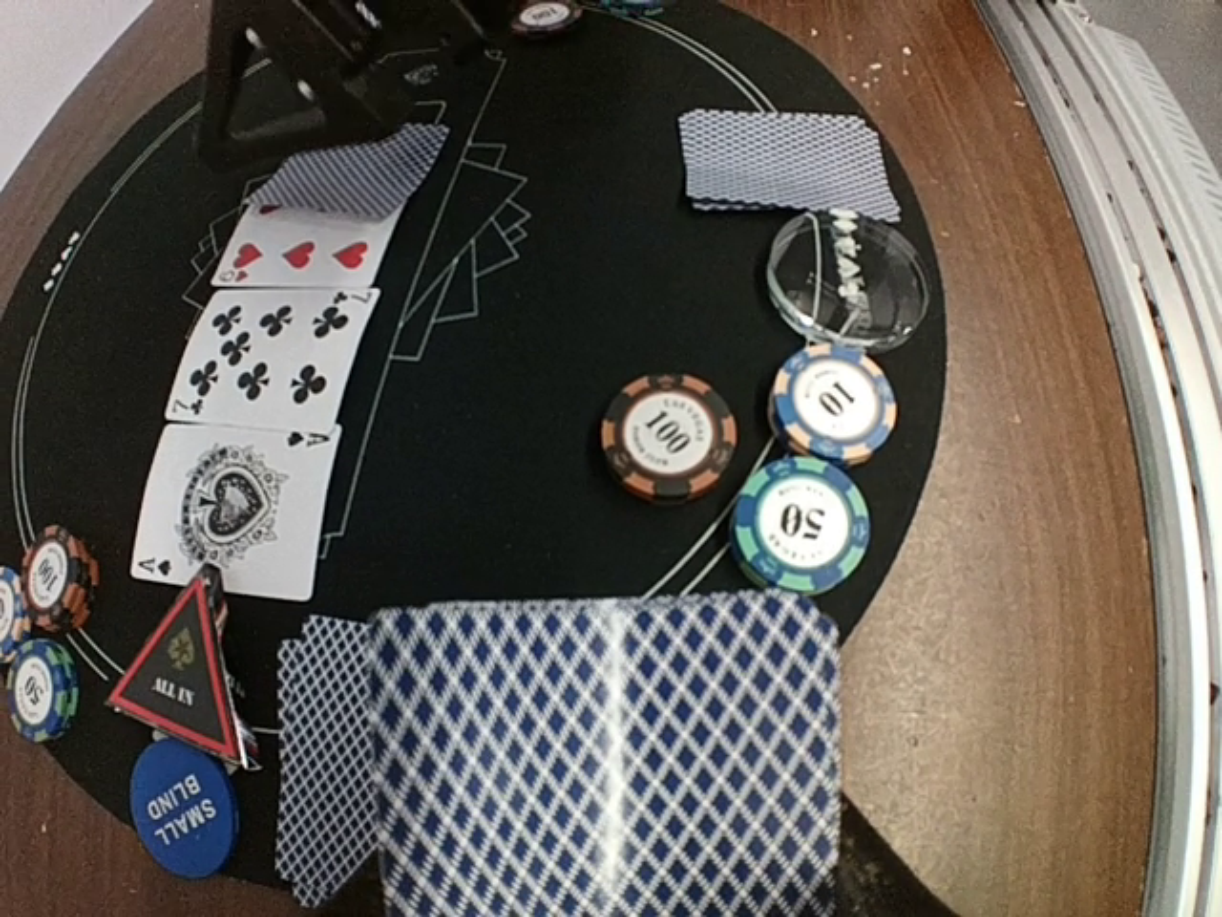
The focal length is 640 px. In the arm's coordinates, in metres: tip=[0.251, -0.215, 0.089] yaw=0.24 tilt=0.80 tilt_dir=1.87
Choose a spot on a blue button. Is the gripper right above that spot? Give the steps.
Blue button: pixel (184, 803)
Spot straight below the gripper: (634, 810)
Offset right in the picture ≈ -0.152 m
Offset up in the picture ≈ -0.029 m
Picture right, in the arm's axes = (cos(yaw), sin(yaw)) = (cos(0.24), sin(0.24)) = (0.971, 0.238)
Picture up, in the arm's axes = (-sin(yaw), cos(yaw)) = (-0.238, 0.971)
Move = offset right × picture right + offset up × picture up = -0.152 × (0.971, 0.238) + (-0.029) × (-0.238, 0.971) = (-0.141, -0.064) m
New position = tip + move = (0.251, -0.215) + (-0.141, -0.064) = (0.110, -0.279) m
Distance to move = √((-0.141)² + (-0.064)²) = 0.155 m
Lined up (within 0.02 m)? 0.155 ≥ 0.02, so no
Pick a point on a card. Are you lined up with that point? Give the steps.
Card: pixel (235, 497)
Spot straight below the gripper: (634, 810)
Offset right in the picture ≈ -0.144 m
Offset up in the picture ≈ 0.079 m
Picture right, in the arm's axes = (cos(yaw), sin(yaw)) = (cos(0.24), sin(0.24)) = (0.971, 0.238)
Picture up, in the arm's axes = (-sin(yaw), cos(yaw)) = (-0.238, 0.971)
Move = offset right × picture right + offset up × picture up = -0.144 × (0.971, 0.238) + 0.079 × (-0.238, 0.971) = (-0.159, 0.042) m
New position = tip + move = (0.251, -0.215) + (-0.159, 0.042) = (0.092, -0.173) m
Distance to move = √((-0.159)² + 0.042²) = 0.164 m
Lined up (within 0.02 m)? 0.164 ≥ 0.02, so no
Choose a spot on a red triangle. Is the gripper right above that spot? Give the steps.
Red triangle: pixel (193, 600)
Spot straight below the gripper: (634, 810)
Offset right in the picture ≈ -0.148 m
Offset up in the picture ≈ 0.040 m
Picture right, in the arm's axes = (cos(yaw), sin(yaw)) = (cos(0.24), sin(0.24)) = (0.971, 0.238)
Picture up, in the arm's axes = (-sin(yaw), cos(yaw)) = (-0.238, 0.971)
Move = offset right × picture right + offset up × picture up = -0.148 × (0.971, 0.238) + 0.040 × (-0.238, 0.971) = (-0.153, 0.004) m
New position = tip + move = (0.251, -0.215) + (-0.153, 0.004) = (0.098, -0.211) m
Distance to move = √((-0.153)² + 0.004²) = 0.153 m
Lined up (within 0.02 m)? 0.153 ≥ 0.02, so no
